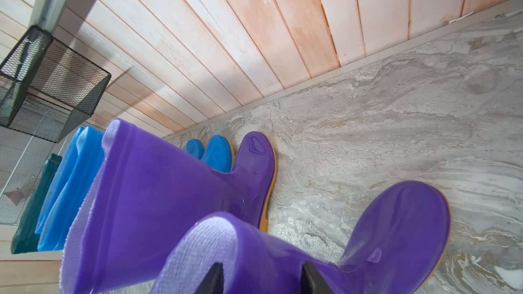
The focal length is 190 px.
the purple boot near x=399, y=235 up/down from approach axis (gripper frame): 7.6 cm down
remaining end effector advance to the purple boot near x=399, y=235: 9.8 cm
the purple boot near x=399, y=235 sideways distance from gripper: 15.2 cm right
